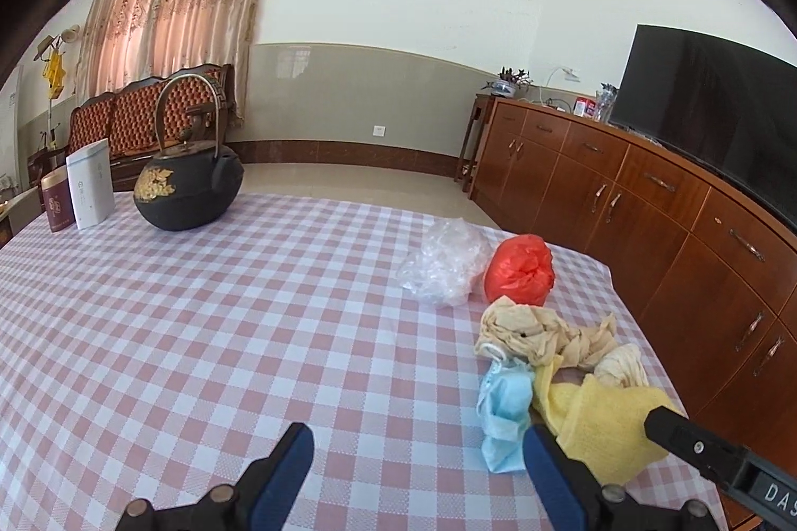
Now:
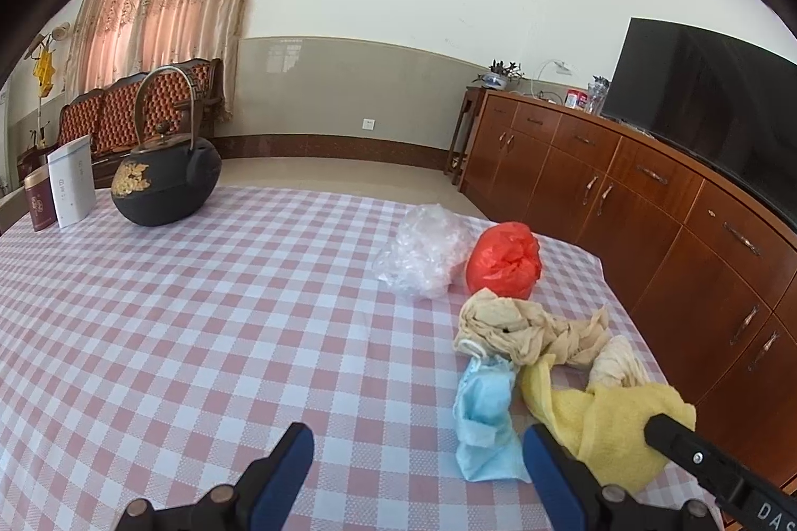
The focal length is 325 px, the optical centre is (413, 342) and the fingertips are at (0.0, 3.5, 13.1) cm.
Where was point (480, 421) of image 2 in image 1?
[505, 417]
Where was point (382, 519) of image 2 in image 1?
[413, 508]
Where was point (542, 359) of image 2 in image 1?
[552, 361]
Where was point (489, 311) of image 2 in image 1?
[508, 317]
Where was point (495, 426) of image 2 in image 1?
[517, 421]
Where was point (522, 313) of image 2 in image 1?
[538, 318]
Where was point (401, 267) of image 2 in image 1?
[426, 277]
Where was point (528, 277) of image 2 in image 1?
[542, 287]
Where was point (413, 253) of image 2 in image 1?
[437, 263]
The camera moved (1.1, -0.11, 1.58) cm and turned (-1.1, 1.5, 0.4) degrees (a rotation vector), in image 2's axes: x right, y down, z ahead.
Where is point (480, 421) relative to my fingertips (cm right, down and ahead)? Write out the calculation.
Match in image 1: (505, 417)
Lens distortion: too large to triangulate
Depth by eye ≈ 14.4 cm
Right of the camera ≈ 3.1 cm
Down from the camera ≈ 3.6 cm
Offset = (right, down, depth) - fingertips = (3.1, 3.6, 14.4) - (0.0, 3.5, 13.1) = (3.1, 0.1, 1.3) cm
Would the fingertips close on that exact spot? maybe
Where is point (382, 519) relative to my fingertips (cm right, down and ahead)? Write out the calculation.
Match in image 1: (413, 508)
Lens distortion: too large to triangulate
Depth by eye ≈ 13.2 cm
Right of the camera ≈ -1.4 cm
Down from the camera ≈ 8.1 cm
Offset = (right, down, depth) - fingertips = (-1.4, 8.1, 13.2) - (0.0, 3.5, 13.1) = (-1.4, 4.6, 0.1) cm
Would the fingertips close on that exact spot? no
